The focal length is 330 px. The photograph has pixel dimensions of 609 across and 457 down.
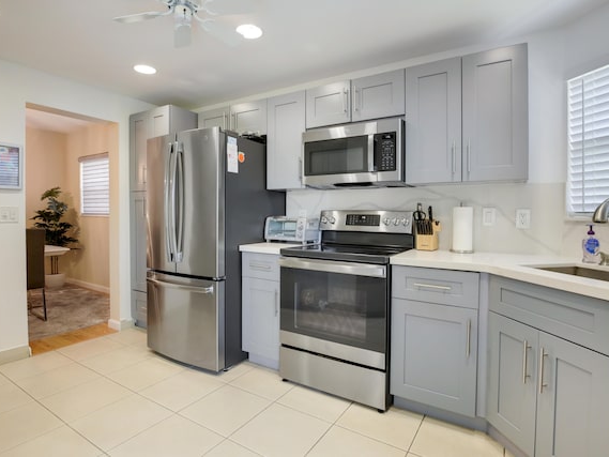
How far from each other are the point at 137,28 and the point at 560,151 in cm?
280

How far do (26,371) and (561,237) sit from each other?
12.6 ft

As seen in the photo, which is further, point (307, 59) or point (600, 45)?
point (307, 59)

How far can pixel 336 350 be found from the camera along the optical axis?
211 cm

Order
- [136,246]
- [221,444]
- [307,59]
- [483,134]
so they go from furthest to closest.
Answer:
1. [136,246]
2. [307,59]
3. [483,134]
4. [221,444]

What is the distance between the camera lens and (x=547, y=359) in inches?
55.1

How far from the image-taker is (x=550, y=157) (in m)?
2.07

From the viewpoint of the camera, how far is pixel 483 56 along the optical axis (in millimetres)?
2000

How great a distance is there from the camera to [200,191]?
246cm

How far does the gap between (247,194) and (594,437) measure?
2.38 m

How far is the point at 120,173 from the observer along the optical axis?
3.38 metres

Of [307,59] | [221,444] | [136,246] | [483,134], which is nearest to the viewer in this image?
[221,444]

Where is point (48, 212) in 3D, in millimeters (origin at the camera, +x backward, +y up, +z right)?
(-5038, 242, -3854)

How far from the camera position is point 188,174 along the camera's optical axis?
8.25ft

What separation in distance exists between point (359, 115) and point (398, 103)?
29 cm

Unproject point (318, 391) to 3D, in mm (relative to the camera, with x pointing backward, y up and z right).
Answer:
(-2237, -1102, 95)

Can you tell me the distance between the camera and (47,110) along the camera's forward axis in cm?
299

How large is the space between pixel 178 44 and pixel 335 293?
1.82m

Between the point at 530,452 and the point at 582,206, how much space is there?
1.40 metres

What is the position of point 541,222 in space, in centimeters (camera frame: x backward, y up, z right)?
(-210, 4, 152)

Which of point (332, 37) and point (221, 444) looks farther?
point (332, 37)

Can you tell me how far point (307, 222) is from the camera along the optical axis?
271cm
